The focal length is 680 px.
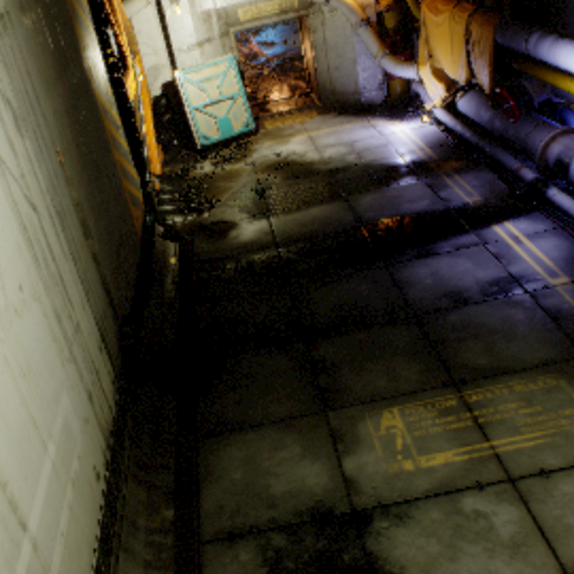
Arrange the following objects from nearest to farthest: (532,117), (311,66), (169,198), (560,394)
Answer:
(560,394)
(532,117)
(169,198)
(311,66)

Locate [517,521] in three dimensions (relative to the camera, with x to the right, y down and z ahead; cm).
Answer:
(199, 205, 620)

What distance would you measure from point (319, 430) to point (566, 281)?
409cm

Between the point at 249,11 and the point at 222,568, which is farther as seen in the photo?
the point at 249,11

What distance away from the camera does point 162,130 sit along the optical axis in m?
17.7

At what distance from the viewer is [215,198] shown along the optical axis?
46.7 feet

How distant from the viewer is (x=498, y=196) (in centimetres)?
1192

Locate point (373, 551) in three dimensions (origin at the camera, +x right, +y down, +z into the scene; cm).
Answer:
(74, 233, 615)

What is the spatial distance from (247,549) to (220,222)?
7.70 m

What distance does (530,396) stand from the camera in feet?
24.8

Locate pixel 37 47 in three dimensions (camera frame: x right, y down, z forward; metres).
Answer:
(-2.63, -2.51, 6.87)

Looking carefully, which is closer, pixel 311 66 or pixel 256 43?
pixel 311 66

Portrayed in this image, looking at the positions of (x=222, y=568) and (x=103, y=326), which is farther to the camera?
(x=103, y=326)

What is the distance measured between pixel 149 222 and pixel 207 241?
52.1 inches

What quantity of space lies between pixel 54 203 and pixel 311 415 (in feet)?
12.1

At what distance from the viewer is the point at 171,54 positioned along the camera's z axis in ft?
56.1

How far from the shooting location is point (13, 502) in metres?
4.08

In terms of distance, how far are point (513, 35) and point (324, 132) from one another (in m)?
5.59

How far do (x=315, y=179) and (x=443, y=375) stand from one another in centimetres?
698

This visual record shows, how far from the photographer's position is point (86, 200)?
7.62 m

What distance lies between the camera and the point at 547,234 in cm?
1050

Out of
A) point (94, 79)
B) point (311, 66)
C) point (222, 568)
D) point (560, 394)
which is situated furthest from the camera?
point (311, 66)

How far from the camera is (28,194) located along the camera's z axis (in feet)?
18.4
